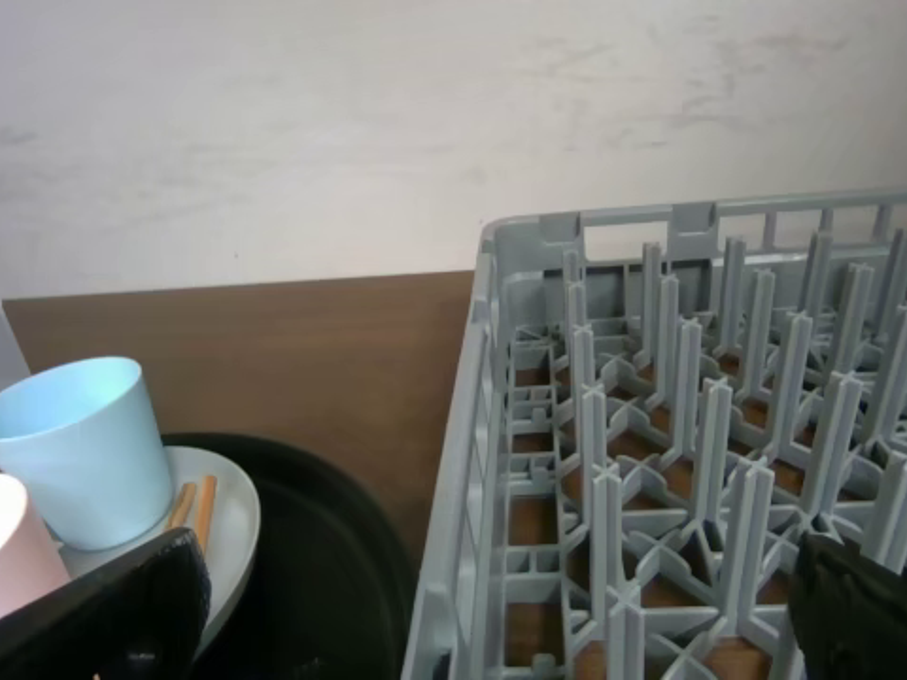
Prompt: What's the horizontal offset of the round black tray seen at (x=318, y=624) from the tool tip in this view? Reply in plain English.
Response: I'd say 8.1 cm left.

Prompt: The round black tray: how far in front of the fingers, along the direction the hand points? Reply in plain English.
Response: Still 12.5 cm.

Prompt: to reach the large grey plastic dishwasher rack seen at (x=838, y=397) do the jaws go right?
Response: Yes.

Prompt: Straight-line distance, gripper fingertips to the pale plate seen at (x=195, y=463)? Reply in plain English.
Response: The pale plate is 31.5 cm away.

Prompt: Which side would I find the light-blue cup on relative to my fingers, left or right? Reply in plain English.
Response: Going by the photo, left.

Prompt: From the tips of the fingers, how far forward along the approach axis is the large grey plastic dishwasher rack? Reply in plain English.
Response: 14.9 cm in the pointing direction.

Prompt: How much should the hand move up or down, in its own frame, to line up with the round black tray? Reply in plain English.
Response: Around 16.1 cm down, I think.

Prompt: Approach-axis distance from fingertips to the light-blue cup, please. Reply in plain English.
Response: That'd be 16.3 cm.

